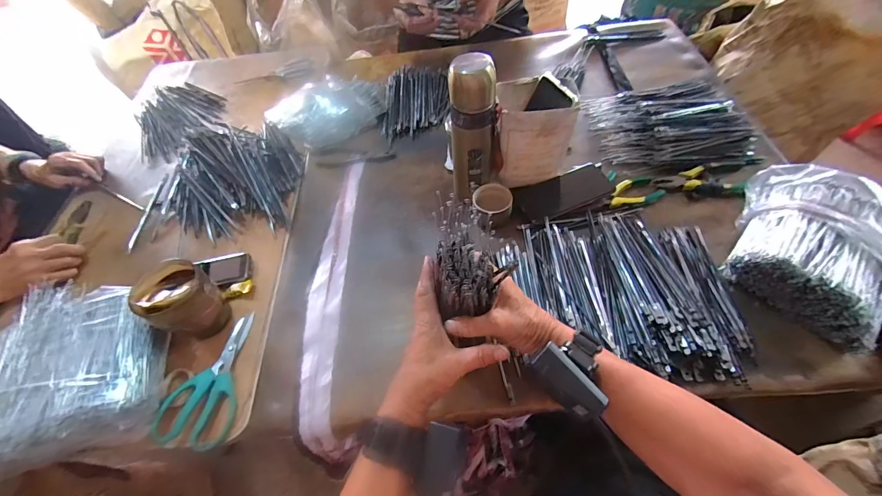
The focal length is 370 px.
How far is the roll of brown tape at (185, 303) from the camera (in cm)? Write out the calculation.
Opposite edges: (160, 264), (219, 332)
Actual size parallel to the image plane ≈ 13.0 cm
Size in pixels = sqrt((219 - 160)^2 + (332 - 264)^2) = 90 px
Depth = focal length * actual size / size in pixels = 370 * 13.0 / 90 = 53.4 cm
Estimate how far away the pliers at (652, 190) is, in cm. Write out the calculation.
Opposite edges: (614, 189), (684, 185)
Actual size parallel to the image plane ≈ 12.0 cm
Size in pixels = sqrt((684 - 614)^2 + (189 - 185)^2) = 70 px
Depth = focal length * actual size / size in pixels = 370 * 12.0 / 70 = 63.4 cm
